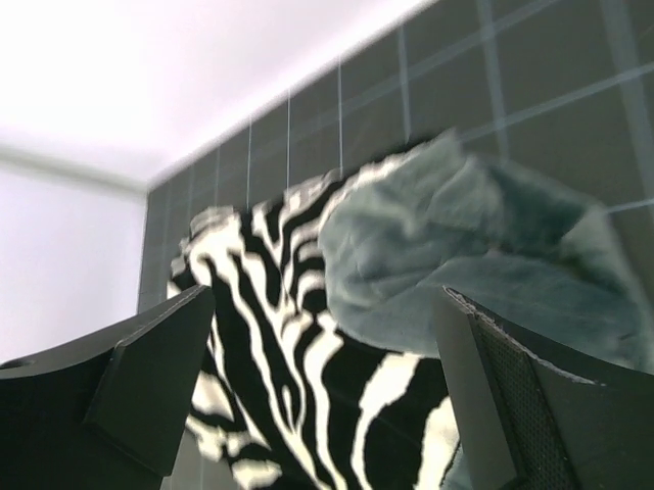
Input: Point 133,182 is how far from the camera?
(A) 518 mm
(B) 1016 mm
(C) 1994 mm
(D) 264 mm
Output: B
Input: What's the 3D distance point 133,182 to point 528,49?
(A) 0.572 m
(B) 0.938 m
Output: B
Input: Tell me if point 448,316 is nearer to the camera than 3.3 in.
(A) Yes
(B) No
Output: B
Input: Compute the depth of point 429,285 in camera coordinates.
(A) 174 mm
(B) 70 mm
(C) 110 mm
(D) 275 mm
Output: D
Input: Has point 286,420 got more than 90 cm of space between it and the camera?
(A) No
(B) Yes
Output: A
